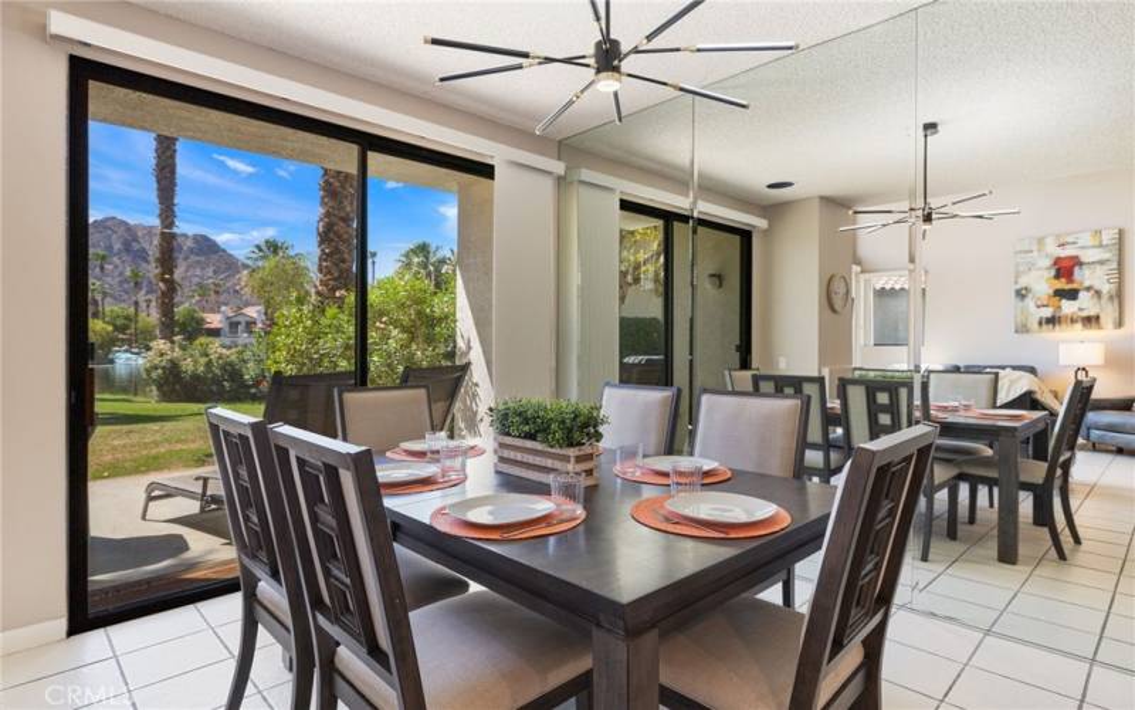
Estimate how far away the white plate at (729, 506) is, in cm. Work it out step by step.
Edges: (664, 503), (777, 513)
Actual span ≈ 27.2 cm
Span in the image = √((777 − 664)² + (513 − 503)²) = 113 px
Focal length ≈ 560 px
Depth = focal length × actual span / span in the image = 560 × 27.2 / 113 = 134.8 cm
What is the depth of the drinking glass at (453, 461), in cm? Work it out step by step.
Edges: (453, 439), (453, 478)
Actual span ≈ 12.4 cm
Span in the image = 478 − 439 = 39 px
Depth = focal length × actual span / span in the image = 560 × 12.4 / 39 = 178.1 cm
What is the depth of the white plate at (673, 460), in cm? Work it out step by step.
Edges: (641, 464), (720, 464)
Actual span ≈ 25.8 cm
Span in the image = 720 − 641 = 79 px
Depth = focal length × actual span / span in the image = 560 × 25.8 / 79 = 182.9 cm
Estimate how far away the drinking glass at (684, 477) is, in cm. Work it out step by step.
Edges: (670, 477), (703, 477)
Actual span ≈ 9.1 cm
Span in the image = 703 − 670 = 33 px
Depth = focal length × actual span / span in the image = 560 × 9.1 / 33 = 154.4 cm
